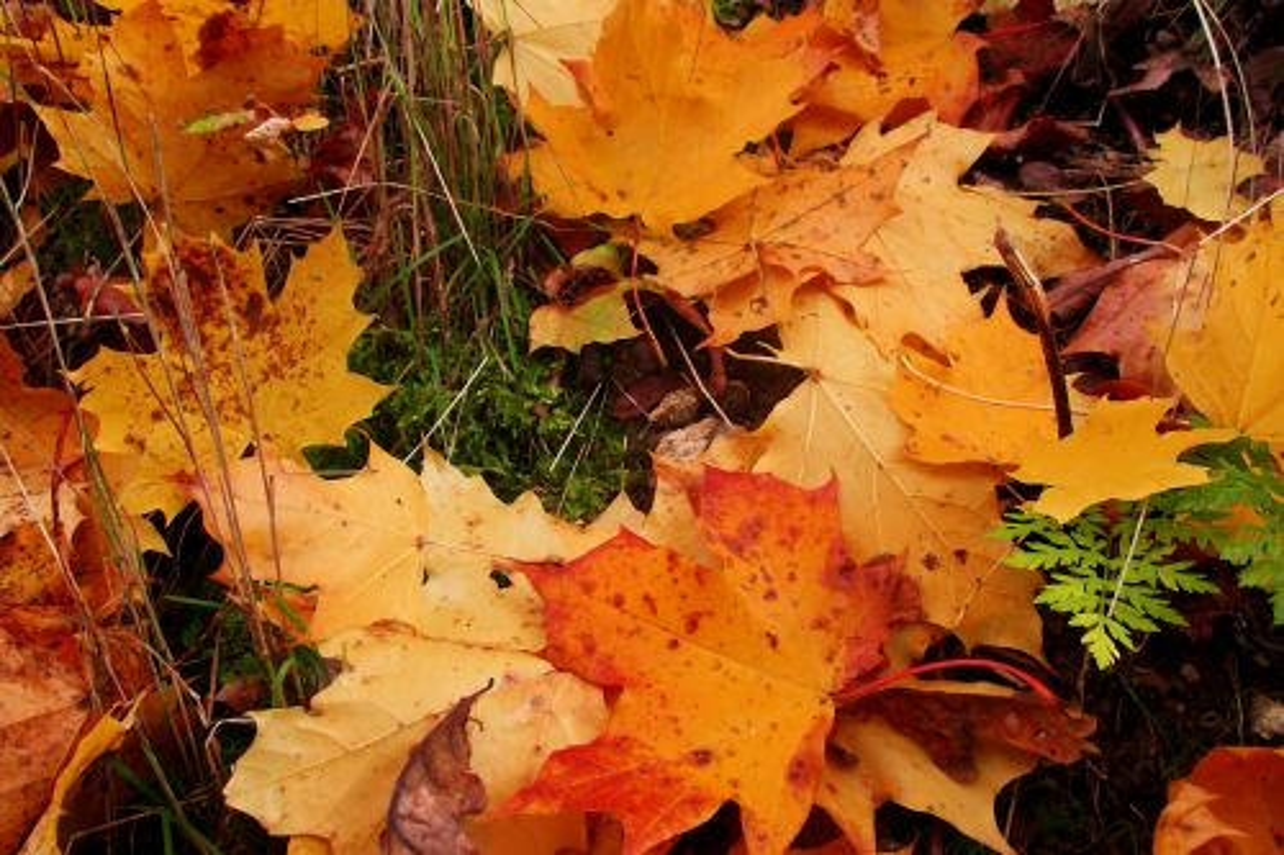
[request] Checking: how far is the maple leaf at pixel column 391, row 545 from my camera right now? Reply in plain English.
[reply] In this image, the depth of the maple leaf at pixel column 391, row 545 is roughly 63.8 cm.
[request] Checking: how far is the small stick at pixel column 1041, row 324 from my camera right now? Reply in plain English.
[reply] In this image, the depth of the small stick at pixel column 1041, row 324 is roughly 59.9 cm.
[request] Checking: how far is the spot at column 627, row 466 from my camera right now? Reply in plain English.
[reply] In this image, the depth of the spot at column 627, row 466 is roughly 72.3 cm.
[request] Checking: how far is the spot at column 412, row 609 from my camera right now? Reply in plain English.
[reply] In this image, the depth of the spot at column 412, row 609 is roughly 62.8 cm.
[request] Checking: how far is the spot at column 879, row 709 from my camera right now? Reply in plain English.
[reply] In this image, the depth of the spot at column 879, row 709 is roughly 61.8 cm.
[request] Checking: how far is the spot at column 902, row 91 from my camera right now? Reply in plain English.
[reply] In this image, the depth of the spot at column 902, row 91 is roughly 78.6 cm.
